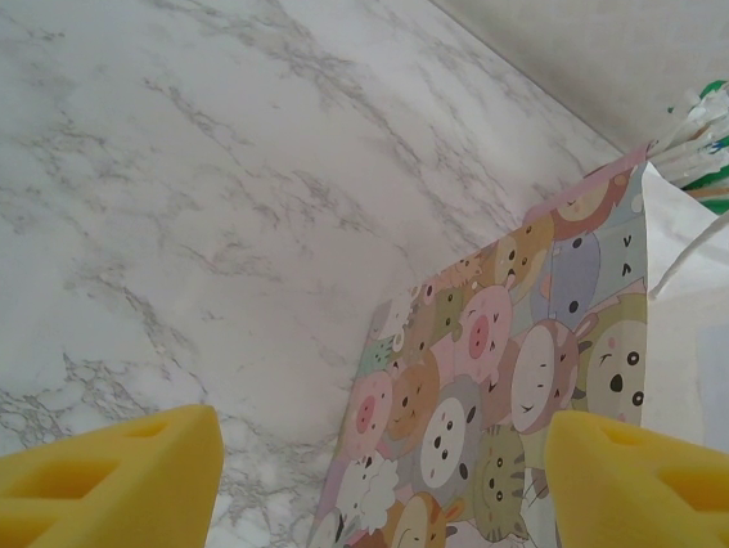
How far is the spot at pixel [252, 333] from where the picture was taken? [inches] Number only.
15.4
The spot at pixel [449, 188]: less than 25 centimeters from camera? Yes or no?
no
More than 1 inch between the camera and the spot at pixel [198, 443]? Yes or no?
yes
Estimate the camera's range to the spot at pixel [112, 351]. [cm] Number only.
34.3
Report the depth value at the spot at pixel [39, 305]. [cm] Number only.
33.2
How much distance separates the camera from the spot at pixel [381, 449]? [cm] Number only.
33.5
